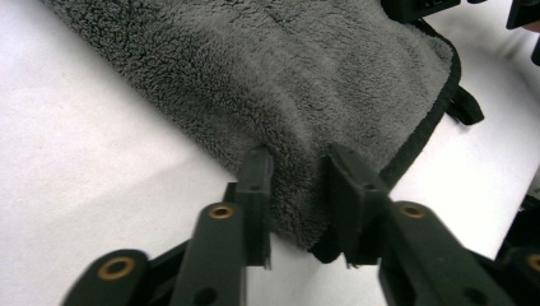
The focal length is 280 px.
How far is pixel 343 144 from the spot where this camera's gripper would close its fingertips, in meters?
0.03

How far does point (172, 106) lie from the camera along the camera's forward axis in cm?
9.5

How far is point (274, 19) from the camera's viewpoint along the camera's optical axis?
0.13 meters

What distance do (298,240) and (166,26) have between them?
0.280 ft

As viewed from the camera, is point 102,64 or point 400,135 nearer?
point 102,64

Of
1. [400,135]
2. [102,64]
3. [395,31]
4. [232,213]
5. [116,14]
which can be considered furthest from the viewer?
[395,31]

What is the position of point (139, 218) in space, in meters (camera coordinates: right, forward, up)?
(-0.047, 0.098, -0.023)

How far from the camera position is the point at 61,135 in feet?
0.33

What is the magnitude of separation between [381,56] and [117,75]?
0.14 metres

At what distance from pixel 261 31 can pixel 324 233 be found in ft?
0.29

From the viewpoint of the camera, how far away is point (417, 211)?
7.0cm

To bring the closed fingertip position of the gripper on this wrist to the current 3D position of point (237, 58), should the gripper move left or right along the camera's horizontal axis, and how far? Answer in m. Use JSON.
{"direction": "left", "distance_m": 0.023}

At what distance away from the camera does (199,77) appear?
0.10 metres

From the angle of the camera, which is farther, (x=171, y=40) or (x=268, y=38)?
(x=268, y=38)

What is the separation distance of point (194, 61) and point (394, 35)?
13.9cm

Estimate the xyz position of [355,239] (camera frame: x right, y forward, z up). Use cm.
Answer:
(2.4, 7.6, -2.4)

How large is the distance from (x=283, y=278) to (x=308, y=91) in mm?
78

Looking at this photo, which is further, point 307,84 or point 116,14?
point 307,84

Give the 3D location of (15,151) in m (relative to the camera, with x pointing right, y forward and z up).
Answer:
(-0.087, 0.094, 0.001)

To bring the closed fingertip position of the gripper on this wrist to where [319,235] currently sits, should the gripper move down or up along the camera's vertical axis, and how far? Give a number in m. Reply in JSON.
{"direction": "down", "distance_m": 0.021}

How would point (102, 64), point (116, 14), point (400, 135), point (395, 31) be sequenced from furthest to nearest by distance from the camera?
point (395, 31), point (400, 135), point (102, 64), point (116, 14)

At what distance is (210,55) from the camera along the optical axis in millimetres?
99

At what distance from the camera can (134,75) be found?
0.307ft

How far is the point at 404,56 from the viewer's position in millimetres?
170

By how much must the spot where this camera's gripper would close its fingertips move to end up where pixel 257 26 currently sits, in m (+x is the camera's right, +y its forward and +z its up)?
(-0.015, 0.008, 0.064)

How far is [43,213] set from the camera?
0.295 feet

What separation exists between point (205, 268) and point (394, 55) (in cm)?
16.6
